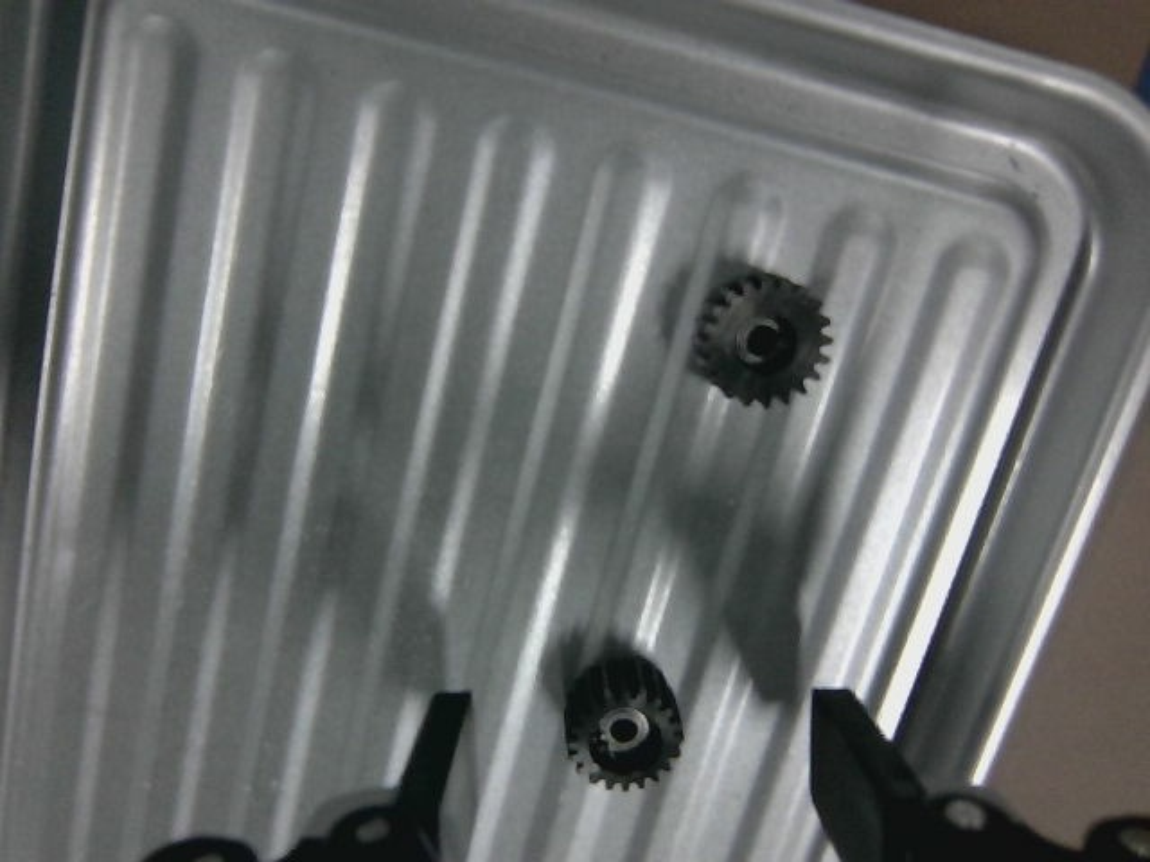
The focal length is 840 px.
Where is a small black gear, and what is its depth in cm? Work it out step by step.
Location: (620, 717)
Endpoints: (612, 659), (632, 783)
Span in the image = sqrt((632 - 612)**2 + (783 - 659)**2) = 126 px
Physical span ~ 2.2 cm
Depth = focal length * physical span / span in the image = 840 * 2.2 / 126 = 14.7 cm
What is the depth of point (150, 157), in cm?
14.2
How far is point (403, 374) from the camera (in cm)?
15.0
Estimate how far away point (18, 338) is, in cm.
14.8
